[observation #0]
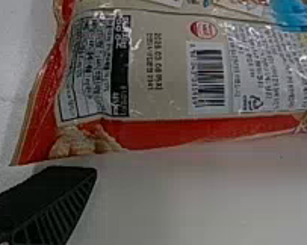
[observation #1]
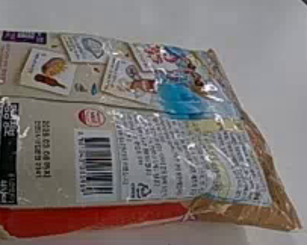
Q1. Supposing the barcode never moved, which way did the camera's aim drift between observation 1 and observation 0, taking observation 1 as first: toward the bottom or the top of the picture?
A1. the bottom

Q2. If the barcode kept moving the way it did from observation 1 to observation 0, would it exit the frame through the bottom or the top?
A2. the top

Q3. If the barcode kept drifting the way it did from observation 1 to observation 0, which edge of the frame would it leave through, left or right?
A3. right

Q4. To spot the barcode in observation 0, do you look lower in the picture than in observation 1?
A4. no

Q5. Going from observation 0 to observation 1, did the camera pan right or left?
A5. right

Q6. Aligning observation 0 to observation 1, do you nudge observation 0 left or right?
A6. left

